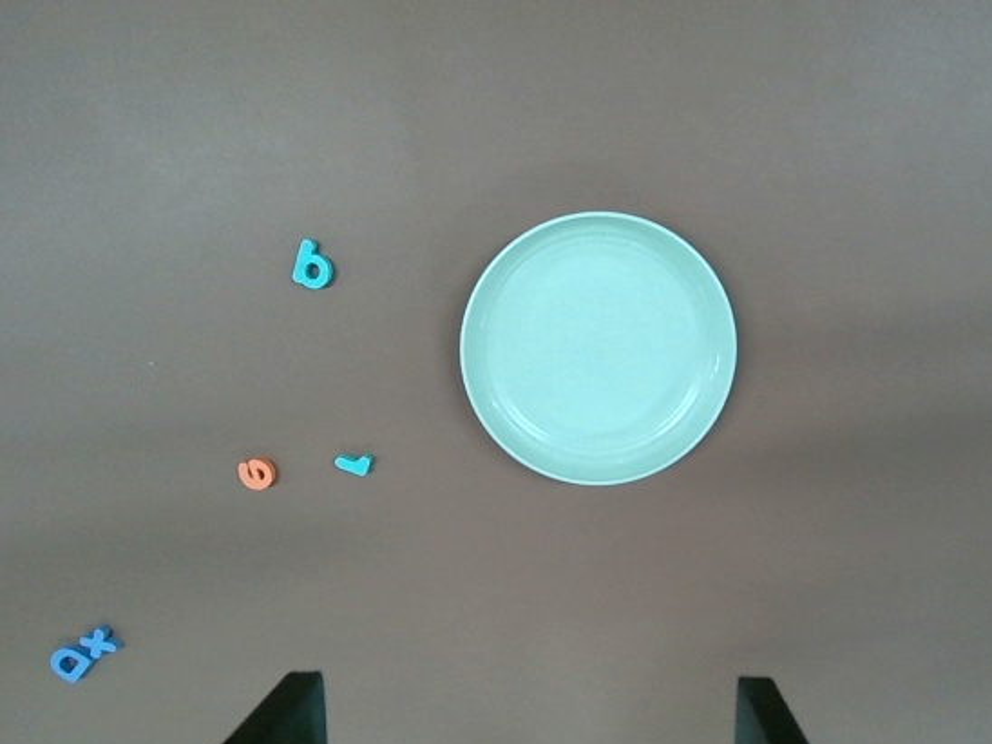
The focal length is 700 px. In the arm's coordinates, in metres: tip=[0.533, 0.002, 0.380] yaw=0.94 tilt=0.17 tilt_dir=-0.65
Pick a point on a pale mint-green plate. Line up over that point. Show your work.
Pale mint-green plate: pixel (598, 348)
Where the gripper would land: (565, 375)
Error right in the image ≈ 0.025 m
Error up in the image ≈ 0.020 m
Image right, in the arm's axes = (cos(yaw), sin(yaw)) = (cos(0.94), sin(0.94)) = (0.590, 0.808)
Image up, in the arm's axes = (-sin(yaw), cos(yaw)) = (-0.808, 0.590)
Move = error right × image right + error up × image up = 0.025 × (0.590, 0.808) + 0.020 × (-0.808, 0.590) = (-0.001, 0.032) m
Goal = tip + move = (0.533, 0.002) + (-0.001, 0.032) = (0.532, 0.034) m
Length of the move = √((-0.001)² + 0.032²) = 0.032 m
Lined up to begin with (within 0.02 m)? 0.032 ≥ 0.02, so no
